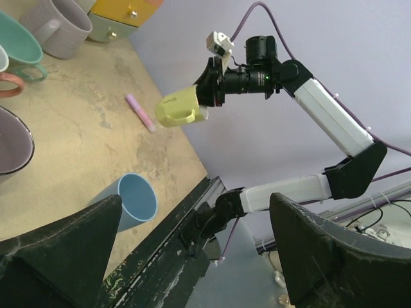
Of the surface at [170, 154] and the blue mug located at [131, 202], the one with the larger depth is the surface at [170, 154].
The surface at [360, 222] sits 80 cm from the camera.
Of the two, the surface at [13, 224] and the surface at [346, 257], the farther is the surface at [13, 224].
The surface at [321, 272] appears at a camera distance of 8 cm.
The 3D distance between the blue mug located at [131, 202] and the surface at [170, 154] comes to 33 cm.
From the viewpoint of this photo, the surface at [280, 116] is 82 cm away.
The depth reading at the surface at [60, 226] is 9 cm.
